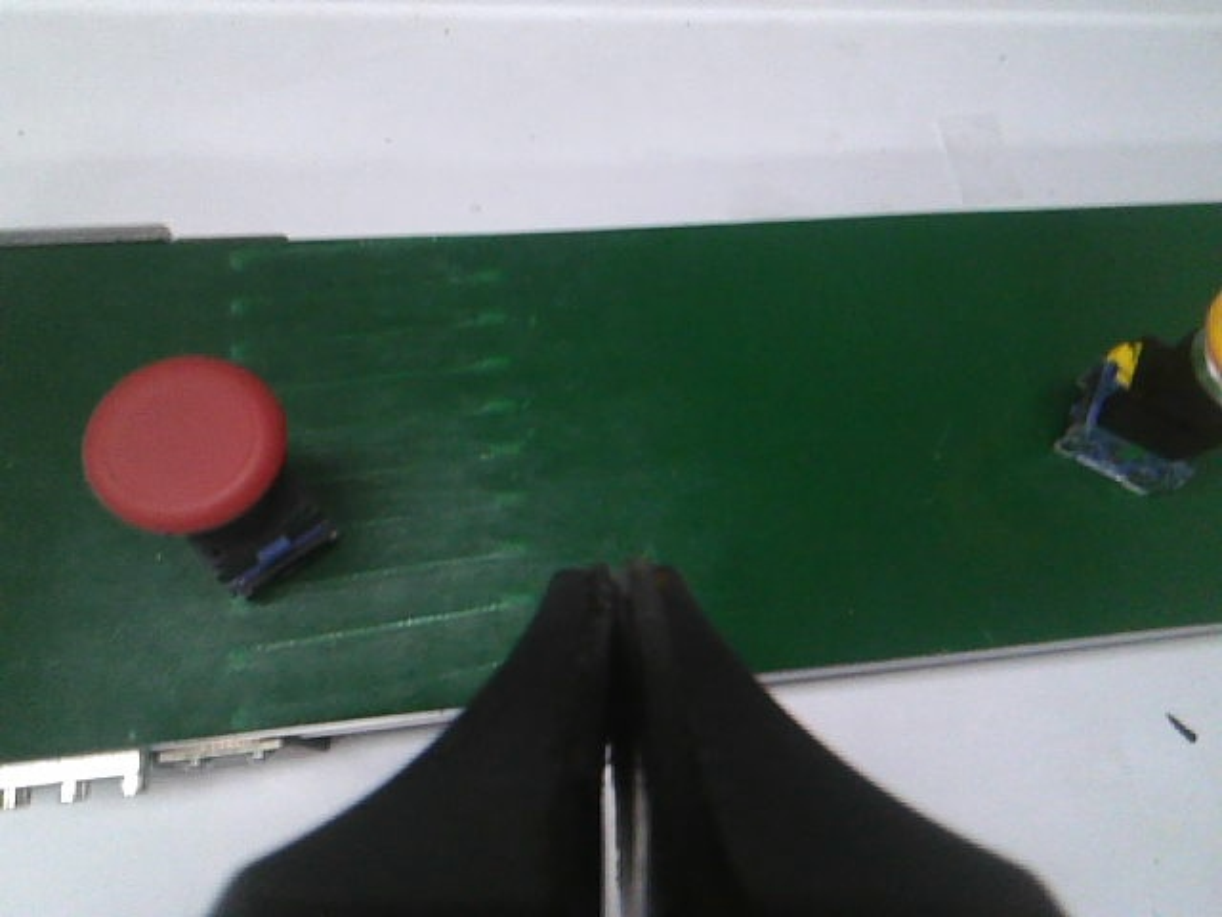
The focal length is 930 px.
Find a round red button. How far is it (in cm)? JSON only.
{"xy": [184, 449], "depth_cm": 20.4}
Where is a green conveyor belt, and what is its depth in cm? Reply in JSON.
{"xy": [808, 415], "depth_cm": 29.3}
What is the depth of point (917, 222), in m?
0.322
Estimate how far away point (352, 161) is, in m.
0.380
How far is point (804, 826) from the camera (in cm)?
6.5
